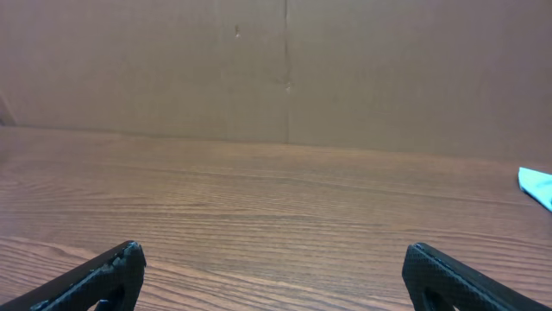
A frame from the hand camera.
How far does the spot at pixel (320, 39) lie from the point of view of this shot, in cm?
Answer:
roughly 53.5 centimetres
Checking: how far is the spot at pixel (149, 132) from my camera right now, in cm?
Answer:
roughly 71.8 centimetres
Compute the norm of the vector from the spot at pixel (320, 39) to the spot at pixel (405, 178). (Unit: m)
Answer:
roughly 0.303 metres
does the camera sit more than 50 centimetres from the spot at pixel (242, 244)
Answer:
no
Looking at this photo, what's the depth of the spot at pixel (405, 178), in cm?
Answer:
roughly 49.7 centimetres
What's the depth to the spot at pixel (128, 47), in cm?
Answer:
roughly 62.8 centimetres
